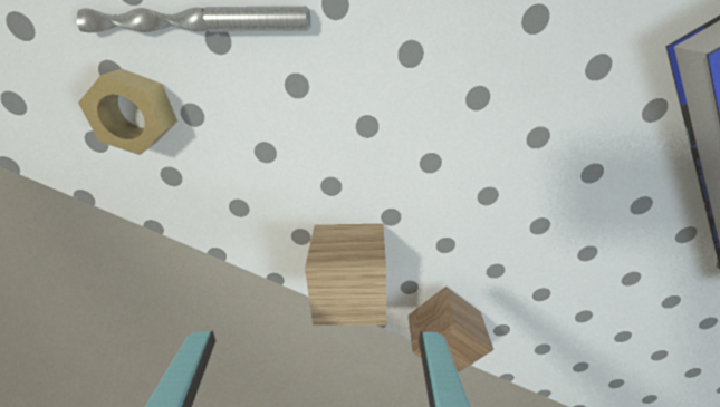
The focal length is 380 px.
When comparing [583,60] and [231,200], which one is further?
[231,200]

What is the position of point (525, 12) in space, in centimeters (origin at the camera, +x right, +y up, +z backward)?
(5.8, 6.6, -13.4)

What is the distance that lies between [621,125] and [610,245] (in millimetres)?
61

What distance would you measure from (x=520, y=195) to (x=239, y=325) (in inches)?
48.11

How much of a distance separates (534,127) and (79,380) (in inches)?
70.57

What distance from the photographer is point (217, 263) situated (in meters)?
1.10

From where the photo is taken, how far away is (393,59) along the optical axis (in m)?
0.14

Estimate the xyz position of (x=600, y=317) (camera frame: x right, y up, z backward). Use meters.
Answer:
(0.132, -0.063, -0.204)

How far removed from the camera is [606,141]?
0.510 feet

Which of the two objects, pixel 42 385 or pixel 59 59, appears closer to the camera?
pixel 59 59

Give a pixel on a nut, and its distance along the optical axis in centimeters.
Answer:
[115,120], 14.9 centimeters

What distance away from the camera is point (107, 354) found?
1305 millimetres

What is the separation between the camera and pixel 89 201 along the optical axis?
17.4cm

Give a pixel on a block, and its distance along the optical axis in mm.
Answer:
(347,274), 151 mm

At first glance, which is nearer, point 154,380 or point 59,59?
point 59,59

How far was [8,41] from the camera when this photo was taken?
142 millimetres

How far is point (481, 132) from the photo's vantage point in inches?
6.09

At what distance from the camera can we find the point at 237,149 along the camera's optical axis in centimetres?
16.0

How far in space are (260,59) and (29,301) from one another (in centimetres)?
149.5
